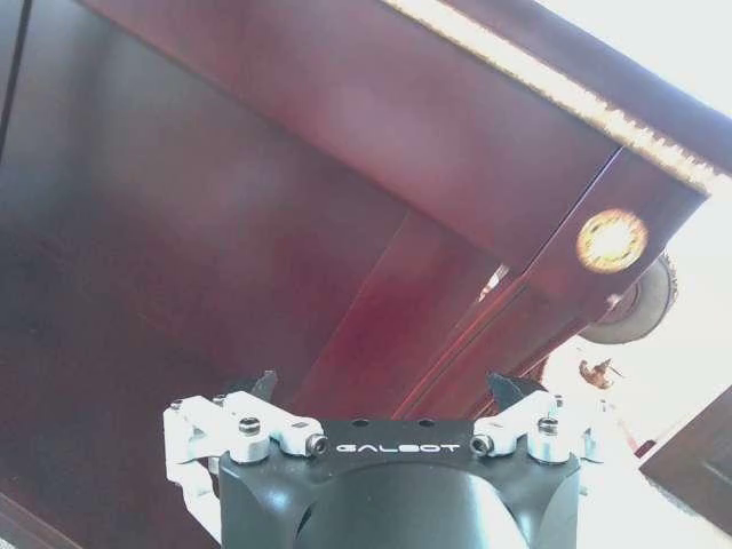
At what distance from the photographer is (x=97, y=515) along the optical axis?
62.3cm

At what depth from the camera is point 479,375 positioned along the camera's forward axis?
434 millimetres
